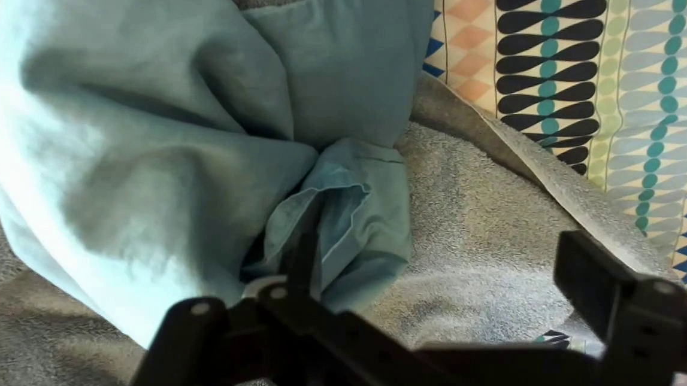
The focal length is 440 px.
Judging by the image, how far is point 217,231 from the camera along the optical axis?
221mm

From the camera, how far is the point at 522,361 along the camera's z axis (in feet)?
0.30

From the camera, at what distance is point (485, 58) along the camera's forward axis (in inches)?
15.48

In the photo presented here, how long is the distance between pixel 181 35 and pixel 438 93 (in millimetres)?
257

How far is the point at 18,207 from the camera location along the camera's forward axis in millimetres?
182

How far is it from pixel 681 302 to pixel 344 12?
21.1 cm

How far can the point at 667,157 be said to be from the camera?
0.45 meters

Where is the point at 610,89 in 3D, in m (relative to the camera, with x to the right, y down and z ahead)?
(0.256, -0.100, 0.413)

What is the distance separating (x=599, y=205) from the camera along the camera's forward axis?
42.9 centimetres

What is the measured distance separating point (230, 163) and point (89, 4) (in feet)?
0.27

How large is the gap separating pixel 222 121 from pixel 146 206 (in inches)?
2.09

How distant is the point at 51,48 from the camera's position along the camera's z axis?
0.523 feet

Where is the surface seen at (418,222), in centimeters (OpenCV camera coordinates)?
(6.7, 2.6, 38.7)

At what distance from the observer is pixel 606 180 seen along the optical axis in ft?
1.51

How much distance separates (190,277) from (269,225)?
0.218ft

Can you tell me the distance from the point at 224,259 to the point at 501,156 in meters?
0.29

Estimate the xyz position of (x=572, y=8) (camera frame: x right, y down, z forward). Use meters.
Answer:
(0.200, -0.161, 0.376)

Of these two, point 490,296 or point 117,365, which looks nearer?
point 117,365

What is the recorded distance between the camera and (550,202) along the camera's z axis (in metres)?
0.43

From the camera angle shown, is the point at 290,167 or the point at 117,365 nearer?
the point at 290,167

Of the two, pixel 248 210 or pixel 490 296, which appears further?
pixel 490 296

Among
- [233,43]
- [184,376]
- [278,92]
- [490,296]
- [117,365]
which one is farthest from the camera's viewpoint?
[490,296]

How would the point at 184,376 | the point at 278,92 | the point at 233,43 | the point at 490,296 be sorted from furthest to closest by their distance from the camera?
the point at 490,296 > the point at 278,92 > the point at 233,43 > the point at 184,376
